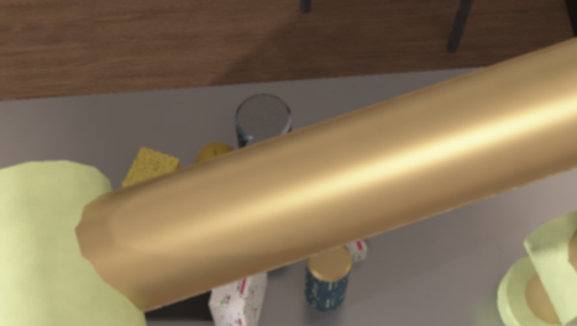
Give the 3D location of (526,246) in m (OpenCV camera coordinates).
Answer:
(0.277, 0.097, 0.920)

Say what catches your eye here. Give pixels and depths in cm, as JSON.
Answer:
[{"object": "can", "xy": [328, 279], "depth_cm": 90.8}]

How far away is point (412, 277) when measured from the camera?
1.05 m

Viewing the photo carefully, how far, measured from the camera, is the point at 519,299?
996 mm

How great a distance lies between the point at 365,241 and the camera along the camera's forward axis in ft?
3.47

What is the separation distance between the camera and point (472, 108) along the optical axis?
0.45 metres

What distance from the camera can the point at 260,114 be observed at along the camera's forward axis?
1.03 m

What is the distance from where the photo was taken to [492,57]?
196.3 centimetres

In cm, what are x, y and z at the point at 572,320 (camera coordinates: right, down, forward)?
(31.2, 17.3, 86.7)

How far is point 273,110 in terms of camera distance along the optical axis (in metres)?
1.03

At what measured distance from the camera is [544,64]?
0.46 metres
